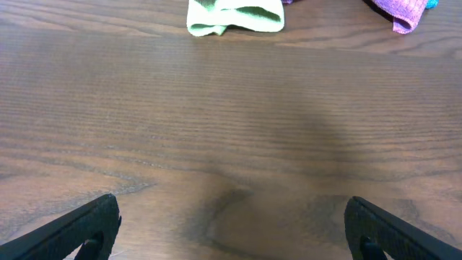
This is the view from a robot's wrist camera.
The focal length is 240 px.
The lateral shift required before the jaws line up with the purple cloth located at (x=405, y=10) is 21.9 cm right.
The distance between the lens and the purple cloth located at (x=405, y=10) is 29.0 cm.
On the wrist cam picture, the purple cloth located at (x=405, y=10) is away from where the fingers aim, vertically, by 8.6 cm up.
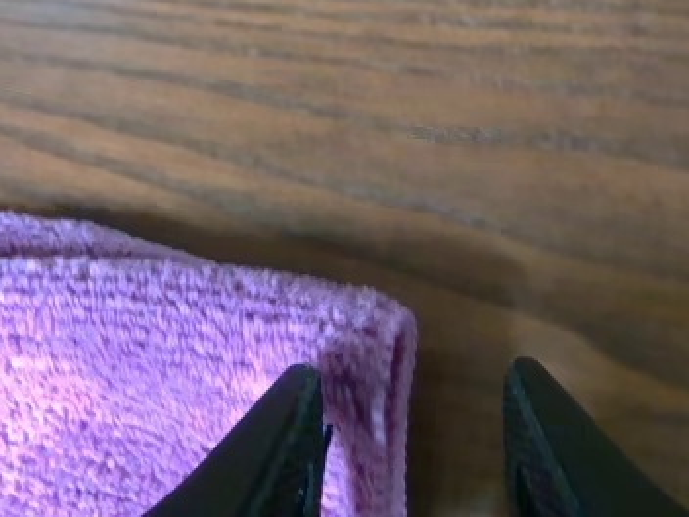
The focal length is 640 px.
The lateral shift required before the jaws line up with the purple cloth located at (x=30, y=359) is 7.9 cm left.
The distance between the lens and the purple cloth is 13.4 cm.
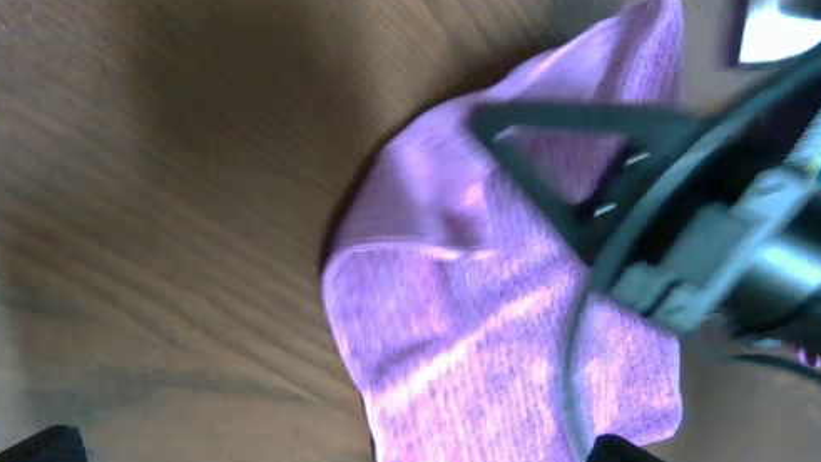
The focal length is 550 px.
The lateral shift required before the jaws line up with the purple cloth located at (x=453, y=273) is 6.1 cm right.
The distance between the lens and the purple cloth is 27.0 cm.
